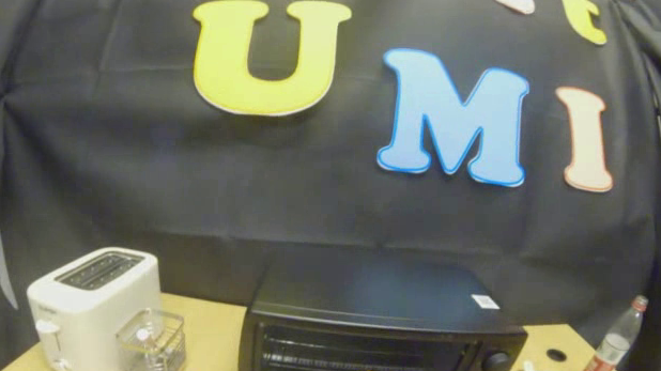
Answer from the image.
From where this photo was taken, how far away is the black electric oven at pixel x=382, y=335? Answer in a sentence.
The camera is 33.3 cm from the black electric oven at pixel x=382, y=335.
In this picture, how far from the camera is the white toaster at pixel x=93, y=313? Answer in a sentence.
I'd estimate 32.2 cm.
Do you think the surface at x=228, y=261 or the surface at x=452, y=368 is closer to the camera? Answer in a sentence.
The surface at x=452, y=368 is closer.
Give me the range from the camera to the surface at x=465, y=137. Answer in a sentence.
That's 69.9 cm.
